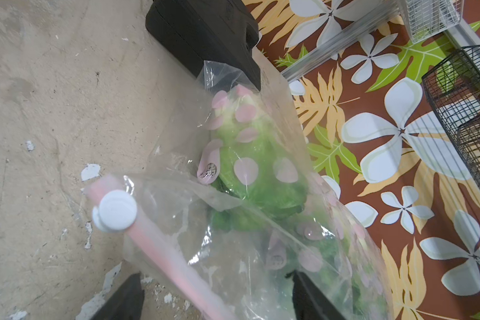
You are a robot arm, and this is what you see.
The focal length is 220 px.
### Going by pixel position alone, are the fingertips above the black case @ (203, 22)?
No.

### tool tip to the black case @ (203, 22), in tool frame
Left 0.020 metres, up 0.106 metres, forward 0.270 metres.

